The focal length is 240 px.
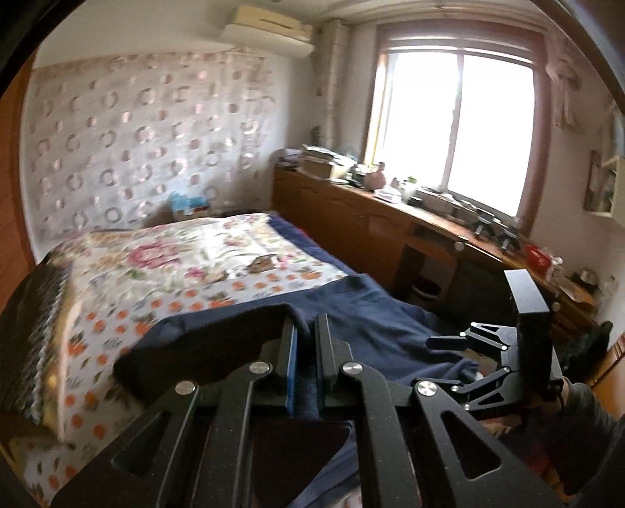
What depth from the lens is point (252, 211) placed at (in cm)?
221.5

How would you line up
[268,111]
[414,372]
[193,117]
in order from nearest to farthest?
[414,372]
[193,117]
[268,111]

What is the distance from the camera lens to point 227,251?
107.1 cm

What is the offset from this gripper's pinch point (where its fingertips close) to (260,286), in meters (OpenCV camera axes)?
(-0.083, 0.007, 0.311)

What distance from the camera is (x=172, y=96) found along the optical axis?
130.3 cm

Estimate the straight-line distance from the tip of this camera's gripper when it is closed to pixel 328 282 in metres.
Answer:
0.342

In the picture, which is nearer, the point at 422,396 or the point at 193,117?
the point at 422,396

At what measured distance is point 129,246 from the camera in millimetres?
969

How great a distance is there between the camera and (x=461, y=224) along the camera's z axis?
4.330ft

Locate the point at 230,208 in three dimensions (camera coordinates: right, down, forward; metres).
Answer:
(-0.679, -0.499, 2.080)

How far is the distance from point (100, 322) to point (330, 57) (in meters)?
2.416

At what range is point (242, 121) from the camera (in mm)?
1763

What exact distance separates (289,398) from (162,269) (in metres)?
0.983

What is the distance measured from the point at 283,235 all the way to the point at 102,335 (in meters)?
1.120

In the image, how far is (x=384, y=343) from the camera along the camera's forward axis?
338 mm

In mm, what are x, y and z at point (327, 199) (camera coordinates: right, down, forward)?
(170, -490, 1779)

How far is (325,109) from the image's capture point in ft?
6.204

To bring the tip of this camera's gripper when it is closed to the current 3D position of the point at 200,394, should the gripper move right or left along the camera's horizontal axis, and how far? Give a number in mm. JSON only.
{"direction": "left", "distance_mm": 34}

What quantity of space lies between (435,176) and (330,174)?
815 mm

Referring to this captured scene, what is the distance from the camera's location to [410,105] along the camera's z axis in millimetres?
1522

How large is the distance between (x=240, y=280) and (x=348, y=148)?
1.902 m

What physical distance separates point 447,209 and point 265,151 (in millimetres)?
1617

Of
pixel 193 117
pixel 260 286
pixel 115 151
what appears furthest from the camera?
pixel 193 117

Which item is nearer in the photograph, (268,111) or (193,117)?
(193,117)

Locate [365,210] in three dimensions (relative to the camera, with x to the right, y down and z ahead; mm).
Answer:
(402, -359, 1549)

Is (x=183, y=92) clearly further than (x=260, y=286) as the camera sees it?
Yes

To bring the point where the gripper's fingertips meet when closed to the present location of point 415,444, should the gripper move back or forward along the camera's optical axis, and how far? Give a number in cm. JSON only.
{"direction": "back", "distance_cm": 7.8}
